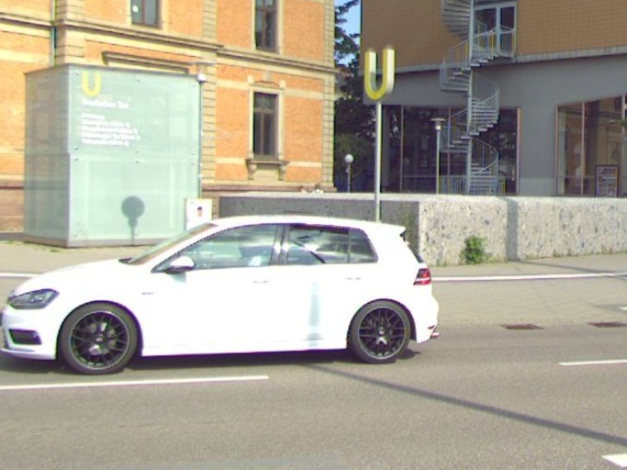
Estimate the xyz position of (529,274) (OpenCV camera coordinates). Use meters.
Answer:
(4.14, 0.73, 17.06)

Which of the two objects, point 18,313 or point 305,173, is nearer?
point 18,313

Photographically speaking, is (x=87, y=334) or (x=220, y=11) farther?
(x=220, y=11)

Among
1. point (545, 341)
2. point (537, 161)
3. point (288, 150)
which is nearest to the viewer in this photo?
point (545, 341)

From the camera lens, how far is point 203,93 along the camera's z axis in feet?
113

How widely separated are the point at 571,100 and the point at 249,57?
14.8 metres

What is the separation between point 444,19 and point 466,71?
2.68 m

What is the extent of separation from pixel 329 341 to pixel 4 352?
2.84m

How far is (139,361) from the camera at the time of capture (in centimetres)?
896

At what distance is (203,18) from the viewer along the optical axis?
34.5 meters

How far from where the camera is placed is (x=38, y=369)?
8.59m

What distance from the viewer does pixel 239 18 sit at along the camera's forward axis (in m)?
36.6

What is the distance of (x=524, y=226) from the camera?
67.2 feet

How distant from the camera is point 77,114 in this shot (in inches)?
878

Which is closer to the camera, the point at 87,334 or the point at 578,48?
the point at 87,334

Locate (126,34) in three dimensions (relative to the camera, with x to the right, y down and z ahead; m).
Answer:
(-6.28, -6.64, 32.33)

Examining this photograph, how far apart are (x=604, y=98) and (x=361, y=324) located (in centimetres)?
4111

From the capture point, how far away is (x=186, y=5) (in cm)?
3409

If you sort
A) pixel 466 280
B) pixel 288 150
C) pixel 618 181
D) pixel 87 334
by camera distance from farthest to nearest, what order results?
pixel 288 150 > pixel 618 181 > pixel 466 280 > pixel 87 334

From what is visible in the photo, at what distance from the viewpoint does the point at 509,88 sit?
43057 millimetres

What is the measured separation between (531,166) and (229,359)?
116 ft

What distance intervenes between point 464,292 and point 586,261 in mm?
5981

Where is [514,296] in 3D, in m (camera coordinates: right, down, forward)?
(3.26, 0.96, 14.45)
